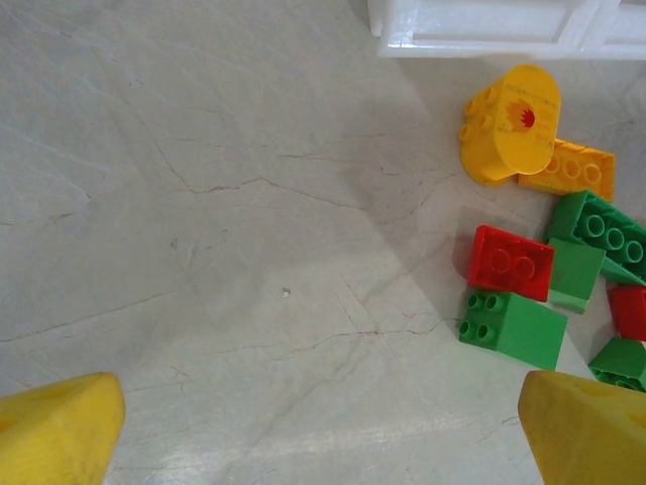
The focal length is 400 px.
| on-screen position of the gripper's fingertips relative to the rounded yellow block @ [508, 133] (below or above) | Below. |
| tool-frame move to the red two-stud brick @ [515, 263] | Right: 0.11 m, down: 0.03 m, forward: 0.12 m. |
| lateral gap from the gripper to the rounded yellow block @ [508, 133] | Right: 0.10 m. |
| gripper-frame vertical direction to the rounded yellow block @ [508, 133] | Up. |
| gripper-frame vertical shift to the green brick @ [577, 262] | Down: 0.03 m. |
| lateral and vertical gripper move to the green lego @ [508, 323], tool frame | Right: 0.10 m, down: 0.05 m. |
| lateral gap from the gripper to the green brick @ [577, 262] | Right: 0.15 m. |
